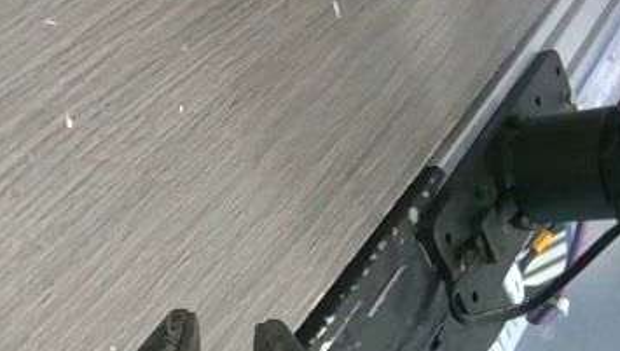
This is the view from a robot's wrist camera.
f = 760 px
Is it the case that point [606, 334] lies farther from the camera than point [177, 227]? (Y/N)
Y
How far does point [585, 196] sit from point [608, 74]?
~21.7 centimeters
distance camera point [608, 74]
~60.1 centimeters
